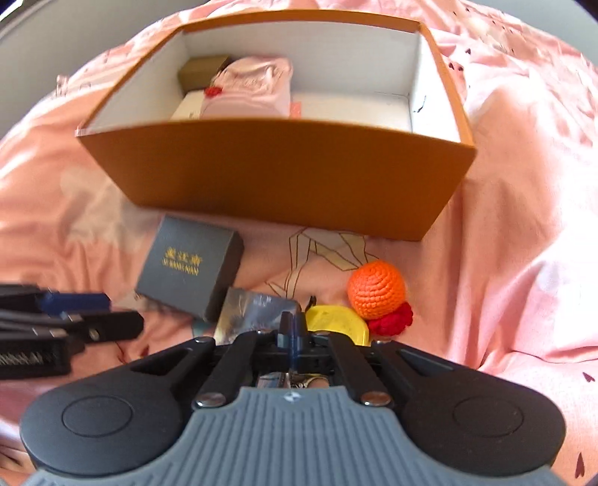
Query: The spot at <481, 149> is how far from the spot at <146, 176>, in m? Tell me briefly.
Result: From the spot at <146, 176> to the spot at <481, 149> it is 0.307 m.
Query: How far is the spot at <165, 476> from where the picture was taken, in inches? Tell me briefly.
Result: From the viewpoint of this photo, the spot at <165, 476> is 1.2 in away.
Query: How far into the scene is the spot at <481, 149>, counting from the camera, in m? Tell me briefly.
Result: Looking through the camera, the spot at <481, 149> is about 0.210 m away.
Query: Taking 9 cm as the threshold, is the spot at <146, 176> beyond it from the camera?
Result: Yes.
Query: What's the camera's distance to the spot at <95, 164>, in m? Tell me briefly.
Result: The depth of the spot at <95, 164> is 0.269 m.
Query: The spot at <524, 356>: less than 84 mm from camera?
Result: No.
